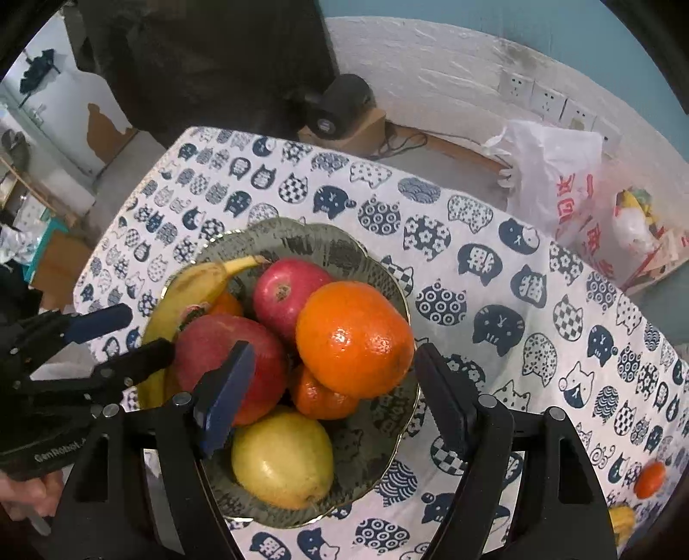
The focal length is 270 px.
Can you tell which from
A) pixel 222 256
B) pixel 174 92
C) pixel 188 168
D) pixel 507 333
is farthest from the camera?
pixel 174 92

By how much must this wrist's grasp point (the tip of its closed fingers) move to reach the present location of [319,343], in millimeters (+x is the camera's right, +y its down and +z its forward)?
(-8, -6, -5)

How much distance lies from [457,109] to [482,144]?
12.4cm

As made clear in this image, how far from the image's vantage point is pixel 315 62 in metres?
0.587

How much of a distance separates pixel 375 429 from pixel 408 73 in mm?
796

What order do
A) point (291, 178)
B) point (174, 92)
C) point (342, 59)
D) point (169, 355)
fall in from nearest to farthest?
point (169, 355) → point (291, 178) → point (174, 92) → point (342, 59)

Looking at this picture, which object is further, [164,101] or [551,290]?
[164,101]

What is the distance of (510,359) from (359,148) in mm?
716

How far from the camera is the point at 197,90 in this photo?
16.34 inches

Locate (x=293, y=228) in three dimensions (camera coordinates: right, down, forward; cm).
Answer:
(-3.4, -4.3, 22.1)

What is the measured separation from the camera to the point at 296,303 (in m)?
0.174

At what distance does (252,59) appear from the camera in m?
0.453

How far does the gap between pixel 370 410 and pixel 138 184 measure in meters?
1.792

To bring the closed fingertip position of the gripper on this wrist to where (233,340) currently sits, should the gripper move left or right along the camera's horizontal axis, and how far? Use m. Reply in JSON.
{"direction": "left", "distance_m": 0.056}

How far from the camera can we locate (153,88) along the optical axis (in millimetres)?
389

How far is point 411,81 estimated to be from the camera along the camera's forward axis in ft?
1.868

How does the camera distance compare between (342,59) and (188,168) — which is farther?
(342,59)

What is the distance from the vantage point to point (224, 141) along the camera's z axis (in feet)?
1.124

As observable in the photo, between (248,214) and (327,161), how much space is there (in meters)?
0.111

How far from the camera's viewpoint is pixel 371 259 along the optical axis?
18.2 centimetres

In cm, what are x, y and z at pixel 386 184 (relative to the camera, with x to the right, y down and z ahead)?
(5.0, -8.9, 23.6)

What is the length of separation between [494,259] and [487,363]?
84 mm

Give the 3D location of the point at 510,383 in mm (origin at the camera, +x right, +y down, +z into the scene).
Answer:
(126, 74, 148)

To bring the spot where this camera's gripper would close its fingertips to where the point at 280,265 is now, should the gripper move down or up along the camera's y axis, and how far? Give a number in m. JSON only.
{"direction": "up", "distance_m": 0.047}

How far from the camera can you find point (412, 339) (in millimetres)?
129

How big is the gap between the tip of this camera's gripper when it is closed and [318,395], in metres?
0.044

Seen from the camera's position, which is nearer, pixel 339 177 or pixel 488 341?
pixel 488 341
